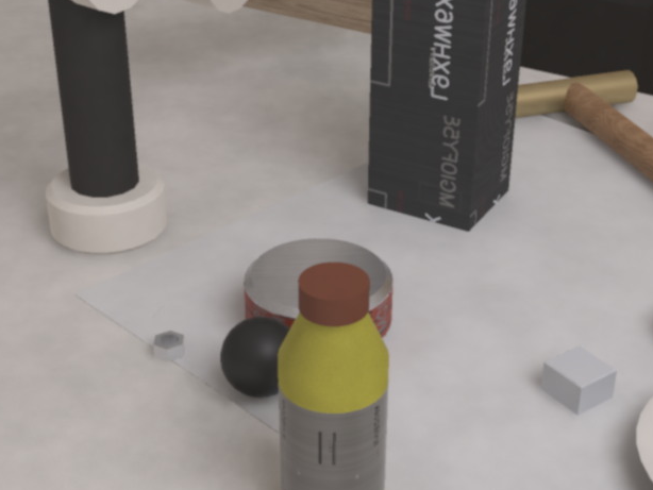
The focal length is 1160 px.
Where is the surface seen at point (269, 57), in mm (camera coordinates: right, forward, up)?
(-51, 1043, 168)

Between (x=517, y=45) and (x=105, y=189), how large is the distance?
0.282 meters

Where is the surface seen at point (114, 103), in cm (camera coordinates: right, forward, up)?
(-12.9, 71.2, 8.6)

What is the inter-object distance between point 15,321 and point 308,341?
0.264m

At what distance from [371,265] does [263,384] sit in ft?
0.360

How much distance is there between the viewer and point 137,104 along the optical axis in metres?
0.952

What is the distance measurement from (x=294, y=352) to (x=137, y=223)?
280mm

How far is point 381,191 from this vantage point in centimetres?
79.3

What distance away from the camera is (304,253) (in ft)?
2.228

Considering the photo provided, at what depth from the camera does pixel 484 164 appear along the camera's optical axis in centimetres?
76.2

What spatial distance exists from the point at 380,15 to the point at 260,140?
195 millimetres

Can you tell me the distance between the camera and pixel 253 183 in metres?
0.833

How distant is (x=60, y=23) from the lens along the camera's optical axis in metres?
0.685

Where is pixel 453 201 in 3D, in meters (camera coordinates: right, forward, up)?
(0.084, 0.766, 0.029)

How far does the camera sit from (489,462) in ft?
1.882

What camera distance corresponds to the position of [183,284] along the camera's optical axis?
0.715 meters

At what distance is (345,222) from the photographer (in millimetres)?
782
